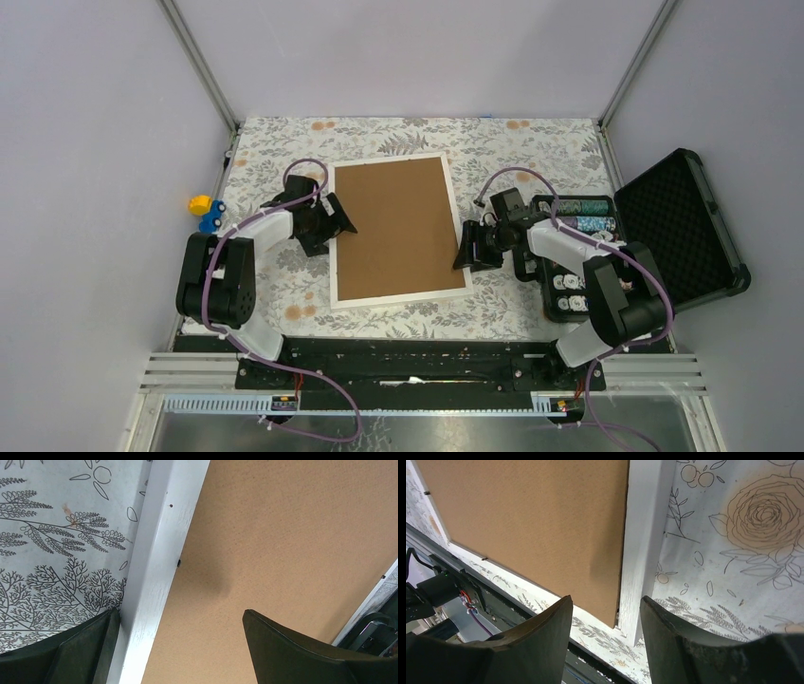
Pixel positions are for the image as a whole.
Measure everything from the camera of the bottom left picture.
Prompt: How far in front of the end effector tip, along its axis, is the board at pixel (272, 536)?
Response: Roughly 5.5 centimetres.

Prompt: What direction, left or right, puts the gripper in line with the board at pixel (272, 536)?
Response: That's right.

